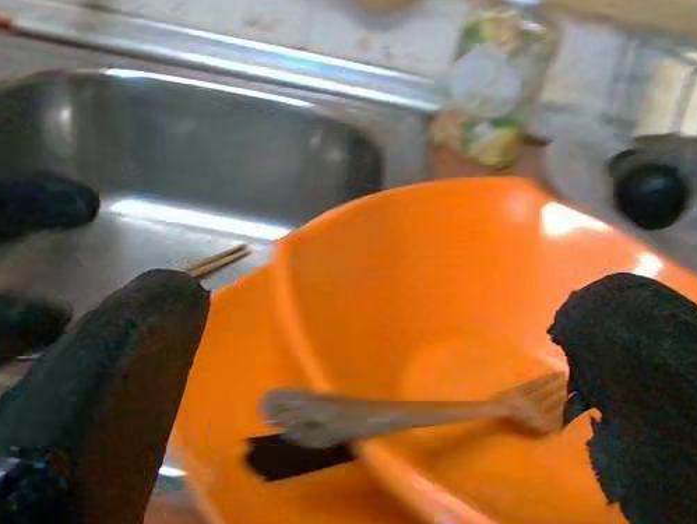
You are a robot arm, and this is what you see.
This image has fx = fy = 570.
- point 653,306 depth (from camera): 9 cm
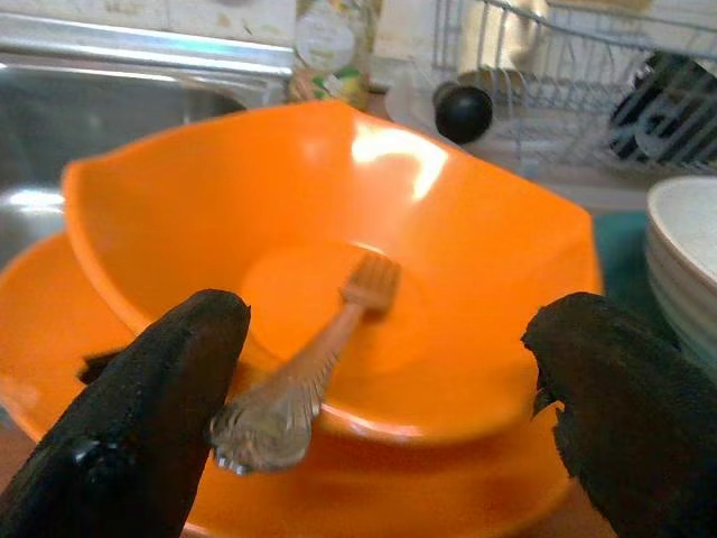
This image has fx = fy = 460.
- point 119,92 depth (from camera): 47 cm
